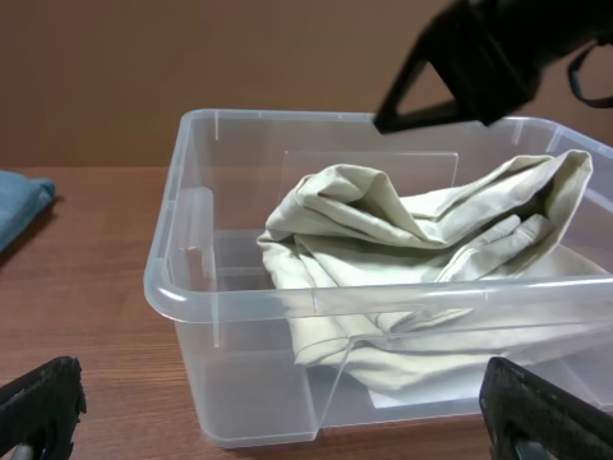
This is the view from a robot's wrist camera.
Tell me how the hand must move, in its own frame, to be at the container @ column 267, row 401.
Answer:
Left: 0.9 centimeters, down: 10.5 centimeters, forward: 8.6 centimeters
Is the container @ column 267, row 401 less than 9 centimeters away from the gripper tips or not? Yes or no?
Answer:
No
